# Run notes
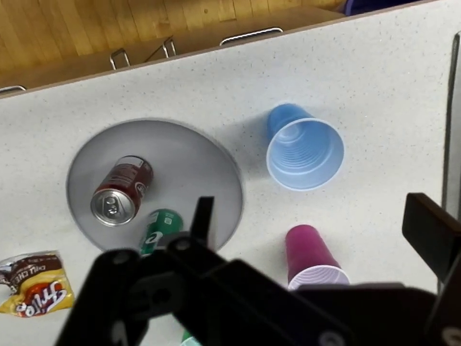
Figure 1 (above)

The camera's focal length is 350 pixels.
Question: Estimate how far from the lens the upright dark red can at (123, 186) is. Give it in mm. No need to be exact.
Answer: 433 millimetres

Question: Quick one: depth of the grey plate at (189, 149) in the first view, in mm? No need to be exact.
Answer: 513 millimetres

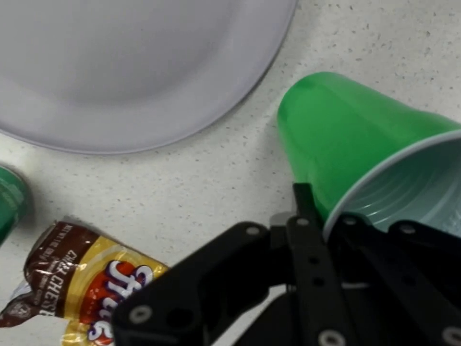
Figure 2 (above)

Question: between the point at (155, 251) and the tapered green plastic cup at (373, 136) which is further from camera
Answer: the point at (155, 251)

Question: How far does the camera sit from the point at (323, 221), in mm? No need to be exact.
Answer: 133 millimetres

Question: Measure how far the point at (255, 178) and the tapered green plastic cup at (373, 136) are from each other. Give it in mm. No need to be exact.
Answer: 170 millimetres

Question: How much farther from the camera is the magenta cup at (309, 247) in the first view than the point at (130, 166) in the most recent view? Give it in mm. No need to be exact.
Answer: 235 millimetres

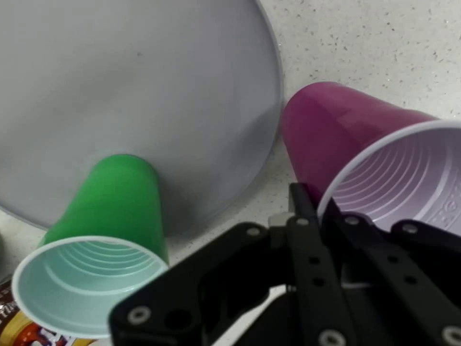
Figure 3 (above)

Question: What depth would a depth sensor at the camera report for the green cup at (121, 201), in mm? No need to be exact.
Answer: 231 millimetres

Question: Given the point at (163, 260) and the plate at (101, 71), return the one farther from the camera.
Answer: the plate at (101, 71)

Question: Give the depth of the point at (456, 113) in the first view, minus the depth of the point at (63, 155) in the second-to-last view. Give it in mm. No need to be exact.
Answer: 222 millimetres

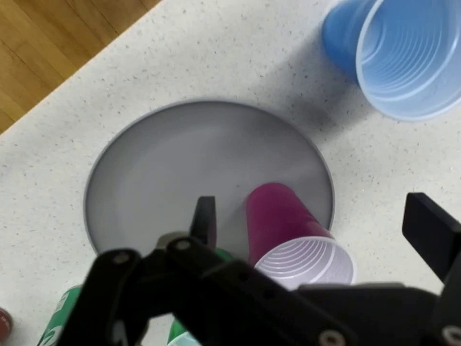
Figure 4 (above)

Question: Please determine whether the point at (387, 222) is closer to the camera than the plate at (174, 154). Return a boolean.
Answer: false

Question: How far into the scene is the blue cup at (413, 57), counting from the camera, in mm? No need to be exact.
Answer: 273 millimetres

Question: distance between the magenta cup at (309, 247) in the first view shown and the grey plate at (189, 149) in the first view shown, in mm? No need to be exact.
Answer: 230 millimetres

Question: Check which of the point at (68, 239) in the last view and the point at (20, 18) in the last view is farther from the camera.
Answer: the point at (20, 18) in the last view

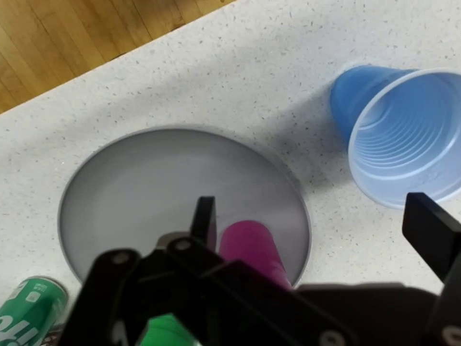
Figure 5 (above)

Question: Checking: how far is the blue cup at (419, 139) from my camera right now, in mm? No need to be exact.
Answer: 267 millimetres

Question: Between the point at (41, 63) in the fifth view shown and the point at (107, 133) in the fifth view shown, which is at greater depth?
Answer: the point at (41, 63) in the fifth view shown

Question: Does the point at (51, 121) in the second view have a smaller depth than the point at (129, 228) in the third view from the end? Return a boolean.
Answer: false

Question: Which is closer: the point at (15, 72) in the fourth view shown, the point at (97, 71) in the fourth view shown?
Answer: the point at (97, 71) in the fourth view shown

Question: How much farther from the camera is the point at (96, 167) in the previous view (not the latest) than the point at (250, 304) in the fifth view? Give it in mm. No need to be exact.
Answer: 258 millimetres

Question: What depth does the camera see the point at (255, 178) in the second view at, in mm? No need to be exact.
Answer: 298 millimetres

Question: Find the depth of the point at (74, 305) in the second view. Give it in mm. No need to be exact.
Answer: 310 millimetres

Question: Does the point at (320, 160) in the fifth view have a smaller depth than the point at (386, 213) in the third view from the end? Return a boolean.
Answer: false

